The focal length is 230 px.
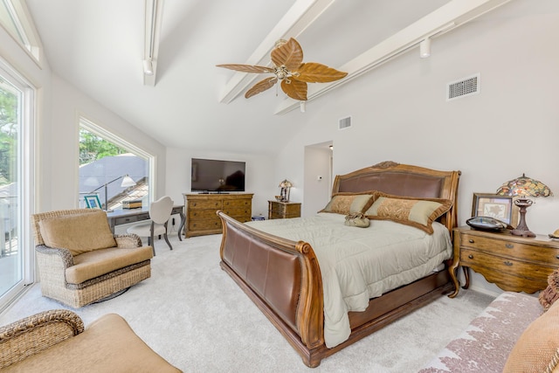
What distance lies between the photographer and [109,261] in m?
2.31

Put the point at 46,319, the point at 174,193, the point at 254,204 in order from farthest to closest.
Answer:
the point at 254,204, the point at 174,193, the point at 46,319

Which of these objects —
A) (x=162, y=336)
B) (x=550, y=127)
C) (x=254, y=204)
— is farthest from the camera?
(x=254, y=204)

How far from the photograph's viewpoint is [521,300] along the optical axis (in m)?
1.46

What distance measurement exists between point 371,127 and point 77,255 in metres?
4.45

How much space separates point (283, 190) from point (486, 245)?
14.4 feet

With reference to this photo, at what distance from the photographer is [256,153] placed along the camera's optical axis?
20.8 ft

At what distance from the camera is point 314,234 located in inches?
92.2

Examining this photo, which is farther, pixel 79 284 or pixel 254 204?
pixel 254 204

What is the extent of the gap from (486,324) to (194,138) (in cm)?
525

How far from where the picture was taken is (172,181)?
5.42 meters

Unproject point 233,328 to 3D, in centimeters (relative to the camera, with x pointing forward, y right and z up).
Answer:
(194, -39, -122)

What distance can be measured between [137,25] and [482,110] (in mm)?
4007

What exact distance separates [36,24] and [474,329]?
15.1 ft

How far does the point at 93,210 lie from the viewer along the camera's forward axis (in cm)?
288

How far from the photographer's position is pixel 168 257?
3645 mm

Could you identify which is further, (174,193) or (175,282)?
(174,193)

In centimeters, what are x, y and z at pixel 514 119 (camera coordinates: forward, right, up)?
(247, 257, 74)

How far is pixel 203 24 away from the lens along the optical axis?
8.46 feet

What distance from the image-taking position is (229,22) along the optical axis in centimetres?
259

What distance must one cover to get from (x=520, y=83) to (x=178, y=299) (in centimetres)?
432

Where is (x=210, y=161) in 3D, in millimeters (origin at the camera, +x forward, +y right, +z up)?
(5531, -1700, 620)

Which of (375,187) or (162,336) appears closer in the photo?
(162,336)
